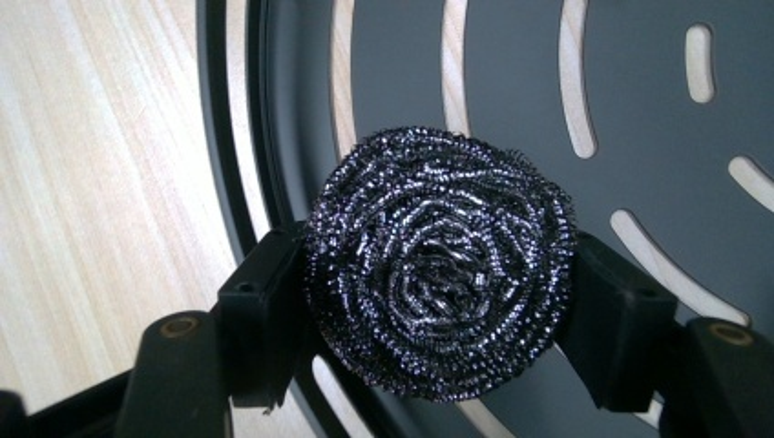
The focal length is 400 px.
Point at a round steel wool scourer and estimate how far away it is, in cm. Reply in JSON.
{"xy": [439, 236], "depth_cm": 6.5}
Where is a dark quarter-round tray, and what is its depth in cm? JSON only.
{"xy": [665, 205], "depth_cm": 13.3}
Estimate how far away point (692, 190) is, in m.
0.132
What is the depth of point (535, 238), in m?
0.064
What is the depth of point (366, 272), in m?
0.067
